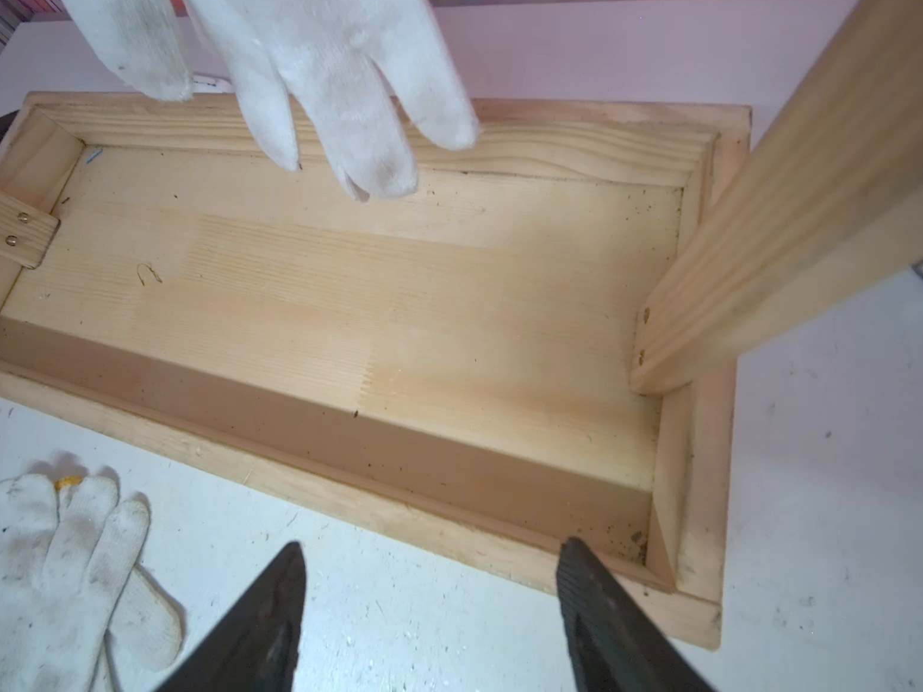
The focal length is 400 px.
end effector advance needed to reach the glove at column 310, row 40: 112 mm
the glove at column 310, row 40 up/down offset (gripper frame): up 112 mm
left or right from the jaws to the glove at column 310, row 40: left
